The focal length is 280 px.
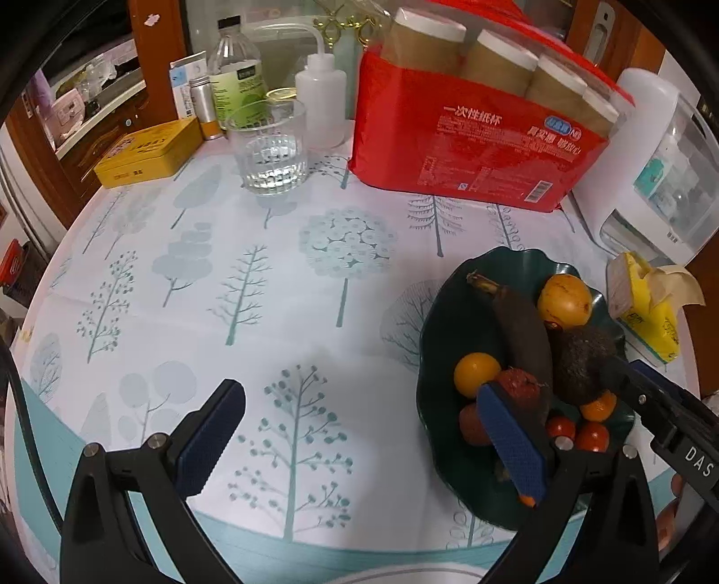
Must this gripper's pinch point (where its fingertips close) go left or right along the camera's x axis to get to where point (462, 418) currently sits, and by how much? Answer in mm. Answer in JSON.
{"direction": "right", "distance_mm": 67}

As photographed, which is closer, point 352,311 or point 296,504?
point 296,504

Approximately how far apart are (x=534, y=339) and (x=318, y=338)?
158 mm

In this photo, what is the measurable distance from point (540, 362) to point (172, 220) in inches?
14.64

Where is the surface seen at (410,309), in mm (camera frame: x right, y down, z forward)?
(41, 4, 216)

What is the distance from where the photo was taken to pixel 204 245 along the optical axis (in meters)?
0.233

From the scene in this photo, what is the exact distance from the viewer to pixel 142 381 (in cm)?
16.9

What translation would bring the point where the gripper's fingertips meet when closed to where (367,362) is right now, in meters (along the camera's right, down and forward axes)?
(0.007, 0.006, 0.063)

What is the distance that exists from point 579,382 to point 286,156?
331mm

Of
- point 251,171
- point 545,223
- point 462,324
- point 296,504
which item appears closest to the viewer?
point 296,504

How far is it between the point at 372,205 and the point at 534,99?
7.79 inches

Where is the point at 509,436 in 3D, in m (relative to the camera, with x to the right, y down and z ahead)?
(0.053, 0.046, 0.078)

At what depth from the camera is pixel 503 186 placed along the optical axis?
25.7 cm

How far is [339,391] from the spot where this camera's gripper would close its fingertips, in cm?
5.9

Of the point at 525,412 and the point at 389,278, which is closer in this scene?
the point at 525,412

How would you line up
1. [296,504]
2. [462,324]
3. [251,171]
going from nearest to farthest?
[296,504]
[462,324]
[251,171]

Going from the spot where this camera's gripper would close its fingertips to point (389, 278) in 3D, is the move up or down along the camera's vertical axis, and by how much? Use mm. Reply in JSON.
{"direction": "up", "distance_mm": 57}

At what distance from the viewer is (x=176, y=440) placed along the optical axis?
6.5 cm

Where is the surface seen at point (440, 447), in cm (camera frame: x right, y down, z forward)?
(5.0, 8.6, 14.6)

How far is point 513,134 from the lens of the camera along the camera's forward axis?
19.0 centimetres

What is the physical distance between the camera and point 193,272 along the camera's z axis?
0.720 feet

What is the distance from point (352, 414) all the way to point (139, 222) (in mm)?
323

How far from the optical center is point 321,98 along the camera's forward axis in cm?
25.1

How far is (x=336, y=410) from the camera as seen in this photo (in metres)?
0.176

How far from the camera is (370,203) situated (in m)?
0.271

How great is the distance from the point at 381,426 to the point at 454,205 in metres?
0.239

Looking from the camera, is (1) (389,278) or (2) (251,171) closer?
(1) (389,278)
